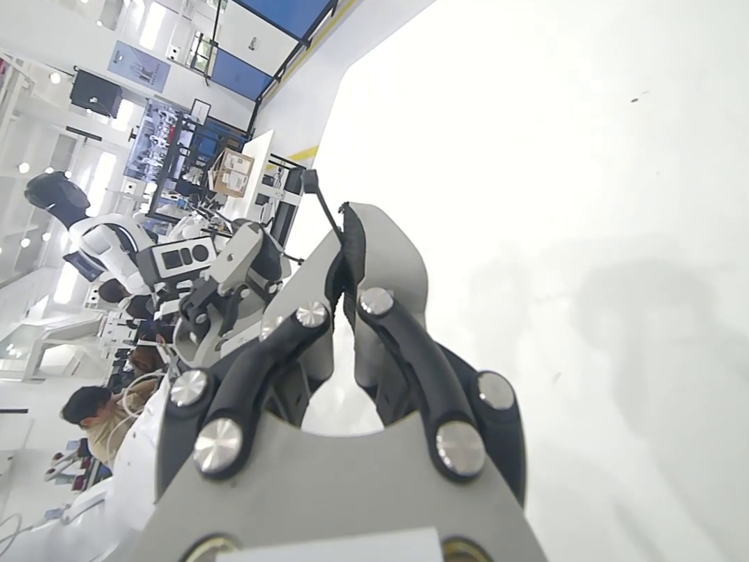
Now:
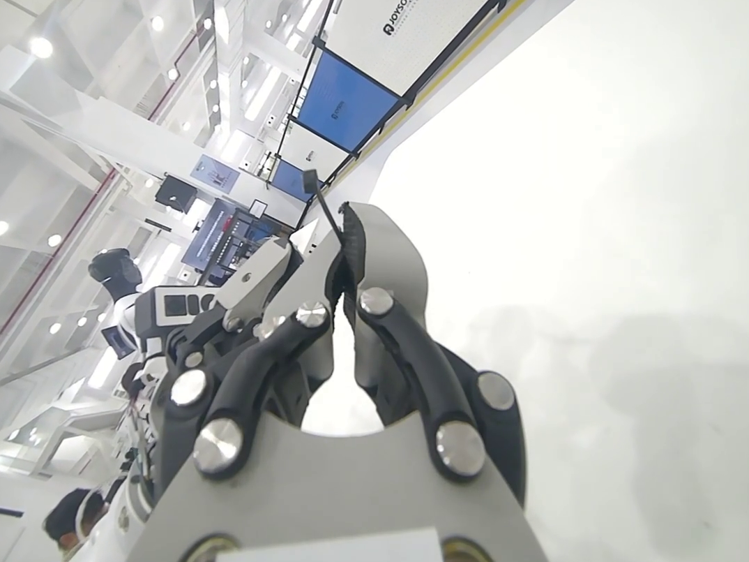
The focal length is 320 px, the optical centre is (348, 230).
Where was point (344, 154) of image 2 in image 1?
[292, 42]
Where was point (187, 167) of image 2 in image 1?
[102, 58]
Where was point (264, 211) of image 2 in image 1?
[208, 114]
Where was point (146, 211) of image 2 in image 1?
[62, 114]
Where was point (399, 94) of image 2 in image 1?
out of view
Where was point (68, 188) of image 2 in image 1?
out of view
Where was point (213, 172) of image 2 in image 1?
[136, 64]
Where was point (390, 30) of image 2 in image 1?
out of view
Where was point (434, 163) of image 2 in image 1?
[389, 98]
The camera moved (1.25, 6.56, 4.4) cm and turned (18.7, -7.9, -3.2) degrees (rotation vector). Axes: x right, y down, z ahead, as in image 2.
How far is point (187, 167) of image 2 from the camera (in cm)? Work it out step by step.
In image 1: (102, 58)
Lens distortion: too large to triangulate
Estimated depth ≈ 418.5 cm
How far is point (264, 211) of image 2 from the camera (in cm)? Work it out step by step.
In image 1: (208, 114)
Lens distortion: small
With the camera's turn undone = (208, 114) rotated by (-18.7, 7.9, 3.2) degrees = (268, 220)
Parallax in y = 220 - 211 = 9 px, too small to triangulate
Estimated depth ≈ 455.0 cm
